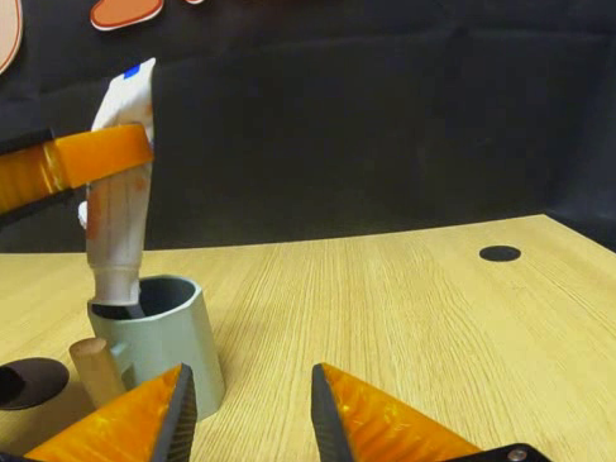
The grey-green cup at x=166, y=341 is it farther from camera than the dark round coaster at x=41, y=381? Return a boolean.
False
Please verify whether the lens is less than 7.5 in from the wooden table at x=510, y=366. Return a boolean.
False
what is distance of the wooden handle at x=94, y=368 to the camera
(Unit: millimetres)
179 mm.
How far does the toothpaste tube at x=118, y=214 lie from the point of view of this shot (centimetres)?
19.0 cm.
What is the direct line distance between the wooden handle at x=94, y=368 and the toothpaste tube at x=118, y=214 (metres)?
0.091 m.
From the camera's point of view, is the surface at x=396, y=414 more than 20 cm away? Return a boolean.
False
